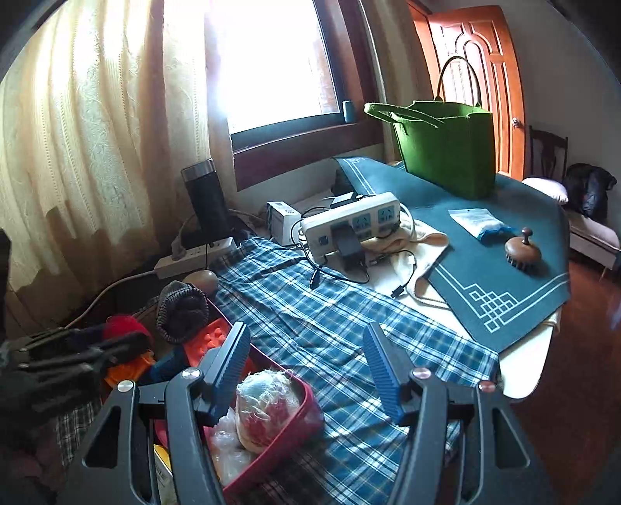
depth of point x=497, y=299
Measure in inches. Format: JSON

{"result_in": 9.8}

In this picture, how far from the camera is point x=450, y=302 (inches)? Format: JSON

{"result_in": 10.8}

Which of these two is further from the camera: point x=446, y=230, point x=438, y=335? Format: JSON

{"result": "point x=446, y=230"}

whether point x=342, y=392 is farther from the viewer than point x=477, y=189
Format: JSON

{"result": false}

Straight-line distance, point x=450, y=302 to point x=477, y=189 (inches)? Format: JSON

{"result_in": 16.3}

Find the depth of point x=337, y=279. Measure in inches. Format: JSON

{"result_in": 12.8}

